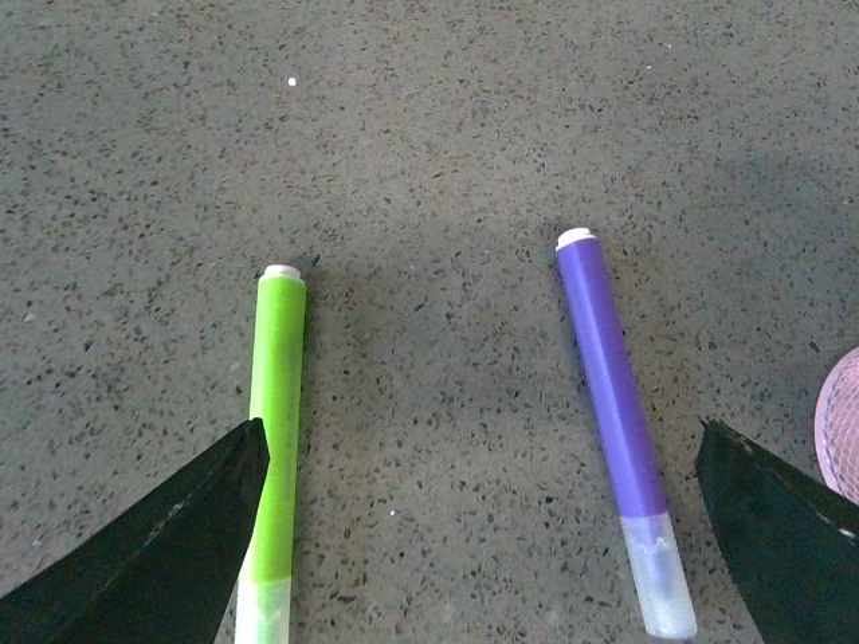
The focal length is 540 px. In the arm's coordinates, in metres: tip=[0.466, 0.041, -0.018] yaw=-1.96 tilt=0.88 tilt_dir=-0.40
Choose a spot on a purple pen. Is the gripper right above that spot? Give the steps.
Purple pen: pixel (648, 533)
Going straight down, the gripper lands at: (448, 477)
Gap right in the image ≈ 0.058 m
Gap up in the image ≈ -0.016 m
Image right, in the arm's axes = (cos(yaw), sin(yaw)) = (cos(-1.96), sin(-1.96)) = (-0.379, -0.925)
Image up, in the arm's axes = (-sin(yaw), cos(yaw)) = (0.925, -0.379)
Move = gap right × image right + gap up × image up = 0.058 × (-0.379, -0.925) + (-0.016) × (0.925, -0.379) = (-0.037, -0.048) m
Target = tip + move = (0.466, 0.041) + (-0.037, -0.048) = (0.429, -0.007) m
Length of the move = √((-0.037)² + (-0.048)²) = 0.061 m
Lined up (within 0.02 m)? 0.061 ≥ 0.02, so no
